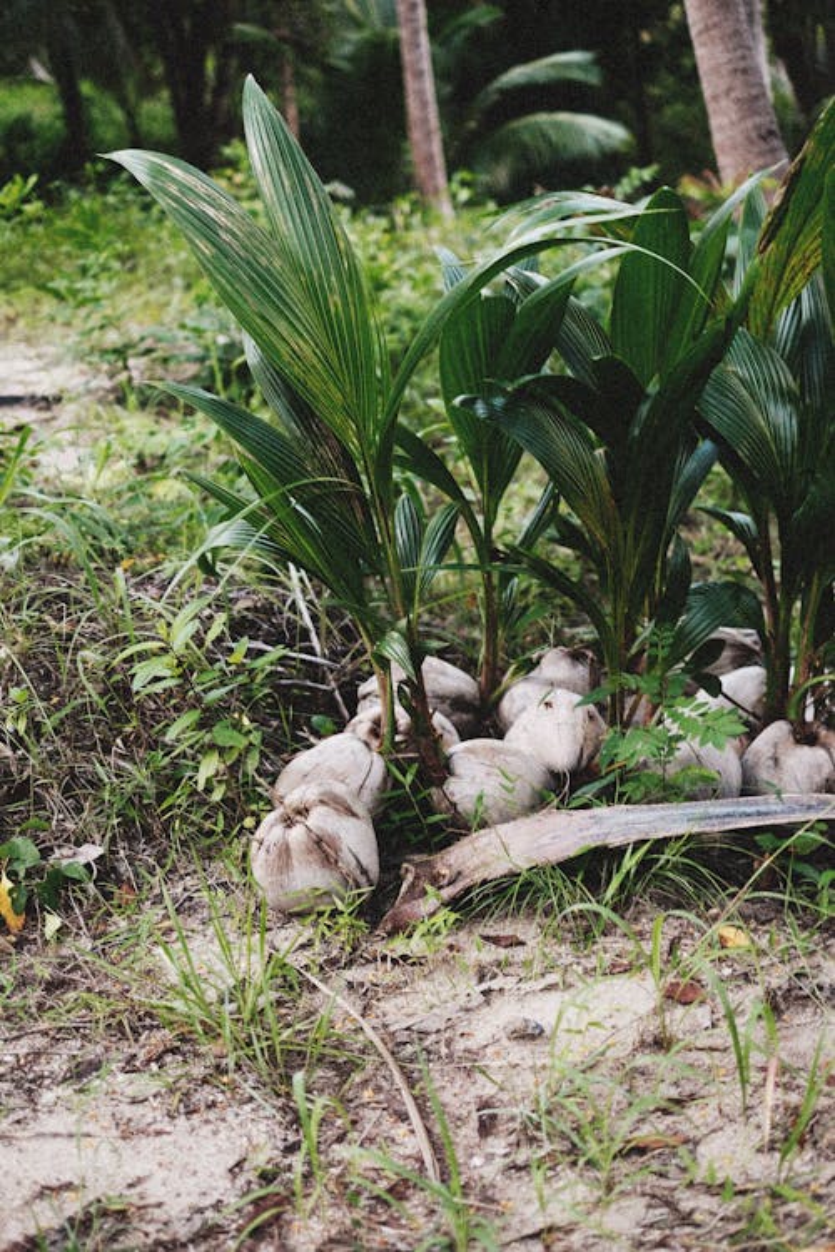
1. Could you tell me how far apart the fallen palm stem at x=394, y=1074 and the sprouting coconut at x=314, y=848 really are? Use meters. Roughly is fine.
0.4 meters
2. Tell me the width of the sprouting coconut at x=314, y=848 in the real world. Use meters. Roughly is fine.
0.2 meters
3. Estimate the true distance between the palm leaf at x=283, y=279 and the palm seedling at x=311, y=396. Use meters. Roughly is fine.
0.2 meters
